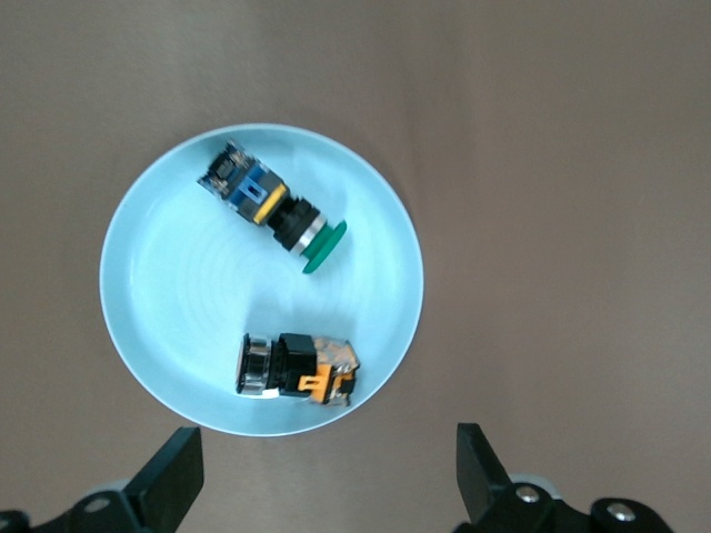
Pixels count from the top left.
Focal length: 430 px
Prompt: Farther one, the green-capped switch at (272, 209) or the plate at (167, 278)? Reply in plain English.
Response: Of the green-capped switch at (272, 209) and the plate at (167, 278), the one with the larger depth is the plate.

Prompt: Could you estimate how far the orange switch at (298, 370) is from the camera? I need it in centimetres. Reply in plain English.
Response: The camera is separated from the orange switch at (298, 370) by 24.1cm.

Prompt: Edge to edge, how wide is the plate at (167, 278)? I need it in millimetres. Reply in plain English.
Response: The width across the plate at (167, 278) works out to 185mm.

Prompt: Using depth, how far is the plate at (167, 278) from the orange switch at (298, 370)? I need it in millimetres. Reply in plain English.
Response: The distance from the plate at (167, 278) to the orange switch at (298, 370) is 98mm.

